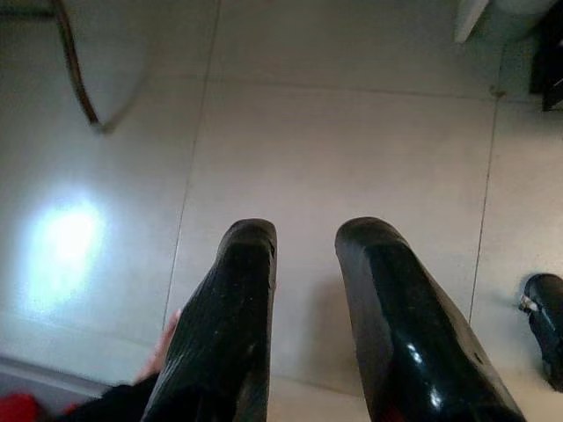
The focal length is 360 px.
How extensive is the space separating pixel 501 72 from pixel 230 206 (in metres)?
0.557

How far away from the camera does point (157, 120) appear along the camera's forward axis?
76.0 centimetres

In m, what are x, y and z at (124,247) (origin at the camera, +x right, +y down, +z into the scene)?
(-0.336, 0.079, 0.742)

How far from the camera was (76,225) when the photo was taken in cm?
77.1

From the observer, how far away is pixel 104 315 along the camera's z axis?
0.737 metres

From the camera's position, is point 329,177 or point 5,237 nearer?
point 329,177

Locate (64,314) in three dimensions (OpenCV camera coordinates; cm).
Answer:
(-47.3, 22.5, 75.6)

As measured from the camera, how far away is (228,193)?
707 mm

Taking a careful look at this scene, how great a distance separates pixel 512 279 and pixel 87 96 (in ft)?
2.924

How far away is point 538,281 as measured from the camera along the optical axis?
576mm

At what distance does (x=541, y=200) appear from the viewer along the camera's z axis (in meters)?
0.606

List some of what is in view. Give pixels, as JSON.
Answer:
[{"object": "floor tiles", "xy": [334, 131]}]

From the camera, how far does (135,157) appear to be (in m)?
0.759

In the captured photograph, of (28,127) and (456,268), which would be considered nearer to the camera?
(456,268)

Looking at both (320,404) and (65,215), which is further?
(65,215)

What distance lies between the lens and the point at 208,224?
0.711 meters

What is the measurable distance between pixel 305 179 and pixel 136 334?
465 millimetres

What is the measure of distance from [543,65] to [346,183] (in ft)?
1.260
